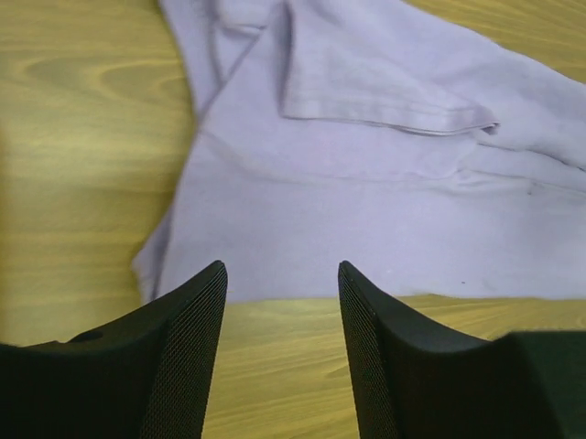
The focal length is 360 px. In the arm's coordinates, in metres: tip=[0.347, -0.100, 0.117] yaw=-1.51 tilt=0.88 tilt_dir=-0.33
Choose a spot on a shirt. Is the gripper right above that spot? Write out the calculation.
Shirt: pixel (366, 183)
Spot straight below the gripper: (222, 234)
Offset right in the image ≈ 0.118 m
Offset up in the image ≈ 0.035 m
Image right, in the arm's axes = (cos(yaw), sin(yaw)) = (cos(-1.51), sin(-1.51)) = (0.061, -0.998)
Image up, in the arm's axes = (-sin(yaw), cos(yaw)) = (0.998, 0.061)
Move = offset right * image right + offset up * image up = 0.118 * (0.061, -0.998) + 0.035 * (0.998, 0.061) = (0.042, -0.116) m
Target = tip + move = (0.347, -0.100) + (0.042, -0.116) = (0.389, -0.216) m
Distance to move = sqrt(0.042^2 + (-0.116)^2) = 0.123 m
Lined up (within 0.02 m)? 0.123 >= 0.02, so no
